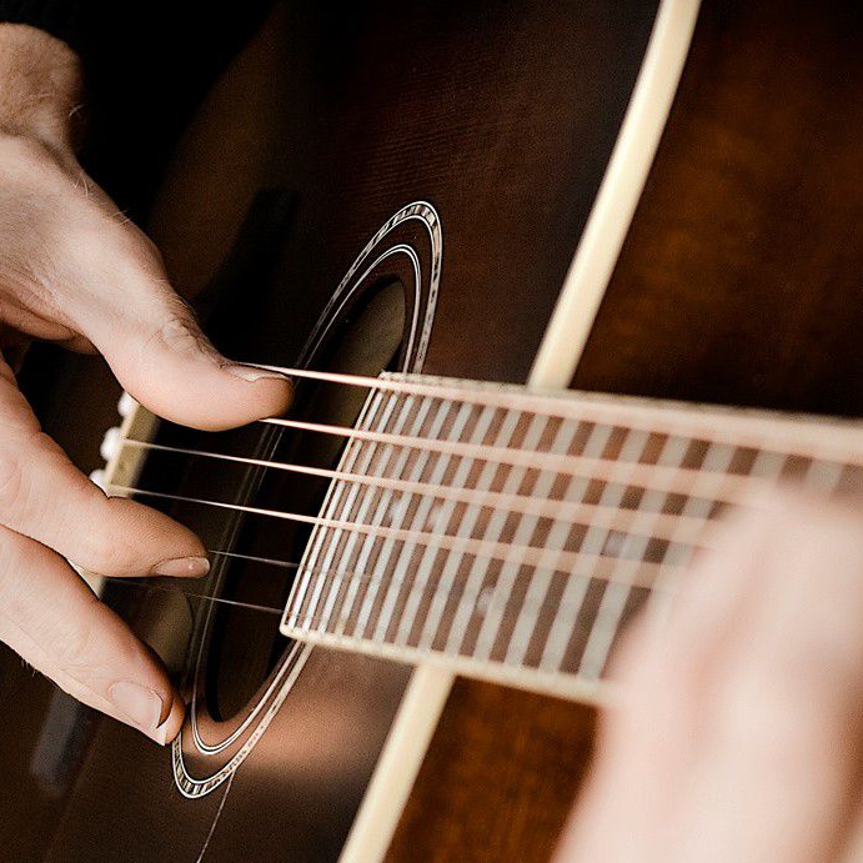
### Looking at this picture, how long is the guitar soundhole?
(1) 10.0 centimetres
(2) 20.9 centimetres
1

